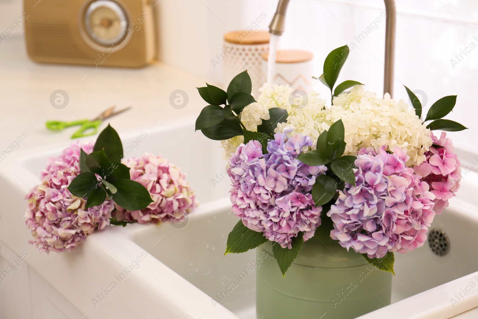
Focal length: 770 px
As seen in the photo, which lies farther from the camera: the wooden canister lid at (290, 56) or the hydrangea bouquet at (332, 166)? The wooden canister lid.
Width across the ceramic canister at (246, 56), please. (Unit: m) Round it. About 0.1 m.
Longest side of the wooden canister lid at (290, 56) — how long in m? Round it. About 0.1 m.
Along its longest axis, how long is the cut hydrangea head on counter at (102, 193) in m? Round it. About 0.2 m.
